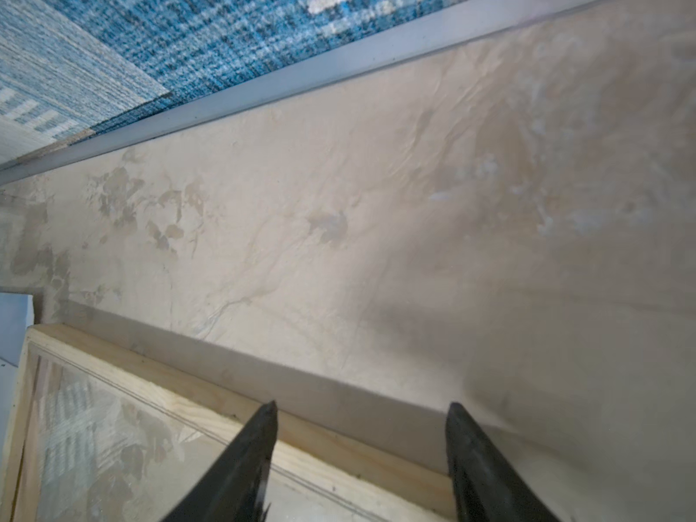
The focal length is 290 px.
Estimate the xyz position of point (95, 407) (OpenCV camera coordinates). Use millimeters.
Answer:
(-180, 98, 218)

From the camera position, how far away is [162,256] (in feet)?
0.656

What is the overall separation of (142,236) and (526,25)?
0.249 meters

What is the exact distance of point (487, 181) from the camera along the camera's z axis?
0.360 ft

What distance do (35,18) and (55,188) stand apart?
0.529 feet

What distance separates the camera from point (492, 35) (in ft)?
0.381

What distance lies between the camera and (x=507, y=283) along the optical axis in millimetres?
103

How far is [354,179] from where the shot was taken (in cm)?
13.8

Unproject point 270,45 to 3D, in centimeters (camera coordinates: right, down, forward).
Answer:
(-4.8, -12.7, 18.5)

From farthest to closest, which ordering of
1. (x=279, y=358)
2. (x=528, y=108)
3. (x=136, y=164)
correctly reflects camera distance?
(x=136, y=164)
(x=279, y=358)
(x=528, y=108)

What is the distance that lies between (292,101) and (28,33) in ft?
0.618

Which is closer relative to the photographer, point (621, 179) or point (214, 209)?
point (621, 179)

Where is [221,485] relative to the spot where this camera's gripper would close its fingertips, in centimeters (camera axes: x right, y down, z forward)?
(-3.0, -0.4, -3.0)

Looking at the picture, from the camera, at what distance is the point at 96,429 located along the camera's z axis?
0.701 feet

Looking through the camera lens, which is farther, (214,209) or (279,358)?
(214,209)

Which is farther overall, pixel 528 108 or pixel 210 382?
pixel 210 382

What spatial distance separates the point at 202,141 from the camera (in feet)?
0.641

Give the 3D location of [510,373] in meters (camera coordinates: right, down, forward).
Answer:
(0.056, 0.036, 0.099)

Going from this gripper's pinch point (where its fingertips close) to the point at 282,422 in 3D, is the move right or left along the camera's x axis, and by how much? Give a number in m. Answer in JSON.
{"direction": "left", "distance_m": 0.031}

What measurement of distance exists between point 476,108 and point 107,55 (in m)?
0.249

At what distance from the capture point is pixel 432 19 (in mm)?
142

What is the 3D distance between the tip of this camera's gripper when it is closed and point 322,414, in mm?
42

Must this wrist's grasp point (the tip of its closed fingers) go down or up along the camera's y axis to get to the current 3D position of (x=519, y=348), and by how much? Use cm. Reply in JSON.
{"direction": "up", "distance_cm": 2.1}

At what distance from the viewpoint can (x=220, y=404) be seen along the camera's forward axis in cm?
14.3

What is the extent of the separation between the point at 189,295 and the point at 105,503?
0.471ft

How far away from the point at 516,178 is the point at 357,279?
7.3 centimetres

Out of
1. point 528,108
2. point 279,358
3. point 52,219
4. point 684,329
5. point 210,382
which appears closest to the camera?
point 684,329
